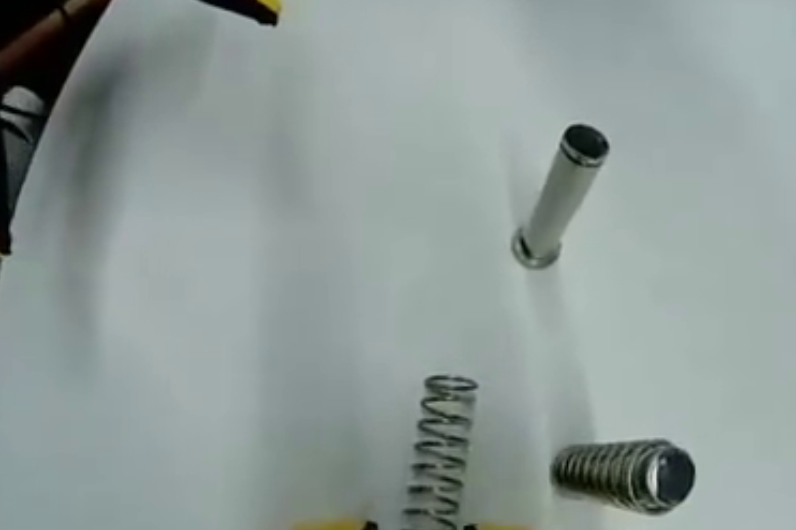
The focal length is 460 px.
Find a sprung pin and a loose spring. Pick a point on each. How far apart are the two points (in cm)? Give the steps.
Sprung pin: at (623, 473), depth ≈ 8.5 cm
Loose spring: at (440, 468), depth ≈ 13.0 cm
Gap across the image ≈ 3.7 cm
Depth gap = 13.0 - 8.5 = 4.5 cm
Total distance = √(gap across the image² + depth gap²) = √(3.7² + 4.5²) = 5.8 cm
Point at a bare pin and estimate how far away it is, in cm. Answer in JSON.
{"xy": [558, 196], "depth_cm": 11.1}
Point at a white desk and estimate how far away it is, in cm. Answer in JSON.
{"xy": [245, 299], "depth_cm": 14.7}
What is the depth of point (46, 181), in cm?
17.0
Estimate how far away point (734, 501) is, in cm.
12.2
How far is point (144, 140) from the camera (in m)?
0.17
